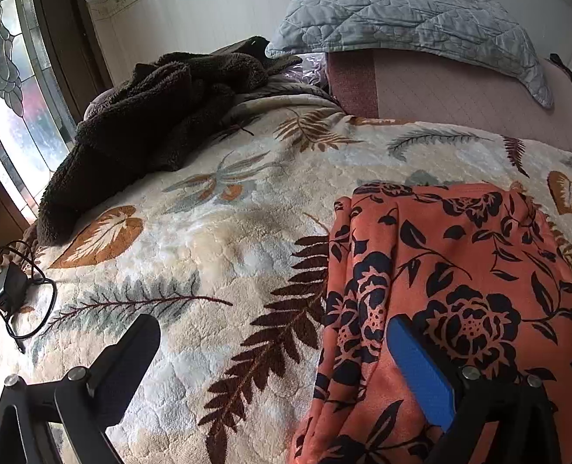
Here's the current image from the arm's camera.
the spot at pixel (112, 288) observed depth ... 9.1 inches
closer one (the spot at pixel (423, 356), the spot at pixel (479, 253)) ... the spot at pixel (423, 356)
greater camera distance (the spot at pixel (227, 454), the spot at pixel (355, 425)) ... the spot at pixel (227, 454)
distance camera to the spot at pixel (76, 362) ... 6.6 inches
lens-to-spot at pixel (158, 33) distance ... 28.0 inches
